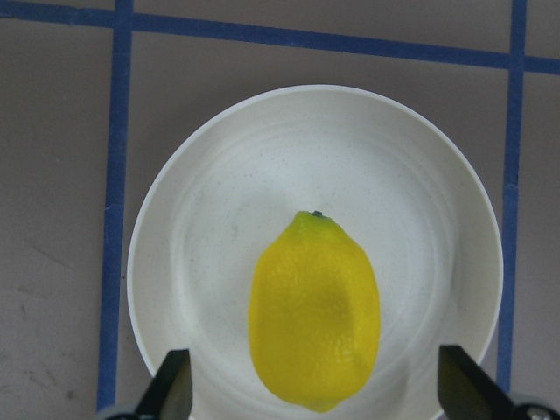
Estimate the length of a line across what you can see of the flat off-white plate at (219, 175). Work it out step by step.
True span ≈ 19.4 cm
Edge pixels: (129, 252), (501, 252)
Apparent span = 501 − 129 = 372 px
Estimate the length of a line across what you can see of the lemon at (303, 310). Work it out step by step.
True span ≈ 6.0 cm
Edge pixels: (248, 303), (380, 321)
Apparent span = √((380 − 248)² + (321 − 303)²) = 133 px
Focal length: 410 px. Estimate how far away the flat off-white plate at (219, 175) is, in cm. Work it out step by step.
Distance from the camera = focal length × true span / apparent span = 410 × 19.4 / 372 = 21.4 cm
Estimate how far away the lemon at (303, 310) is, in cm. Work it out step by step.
Distance from the camera = focal length × true span / apparent span = 410 × 6.0 / 133 = 18.5 cm
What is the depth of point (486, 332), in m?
0.22
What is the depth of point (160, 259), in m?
0.21
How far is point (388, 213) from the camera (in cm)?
23.4
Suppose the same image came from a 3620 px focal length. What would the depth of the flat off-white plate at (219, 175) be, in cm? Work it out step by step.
Distance from the camera = focal length × true span / apparent span = 3620 × 19.4 / 372 = 188.8 cm
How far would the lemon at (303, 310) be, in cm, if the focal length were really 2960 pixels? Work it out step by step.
Distance from the camera = focal length × true span / apparent span = 2960 × 6.0 / 133 = 133.5 cm
